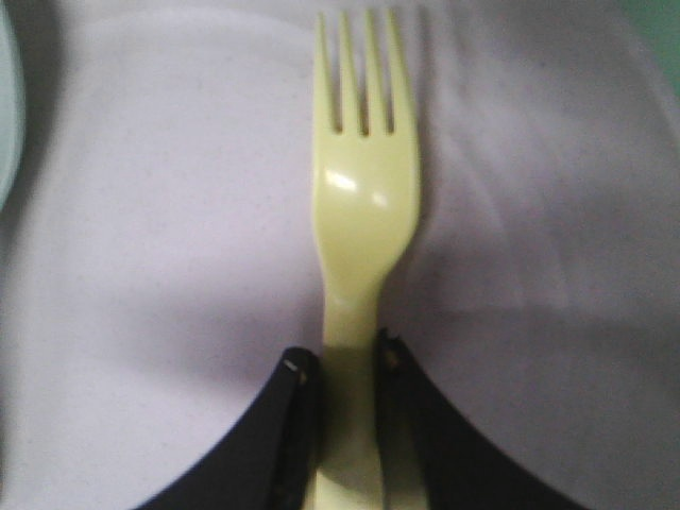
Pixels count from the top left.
the spot at pixel (276, 139) depth estimate (cm)	12.5
estimated depth of the spot at pixel (304, 341) (cm)	13.3
the spot at pixel (135, 247) z-depth (cm)	13.3
depth to the spot at pixel (526, 413) (cm)	13.0
camera-to-spot at pixel (627, 75) distance (cm)	11.3
the spot at pixel (26, 344) z-depth (cm)	14.1
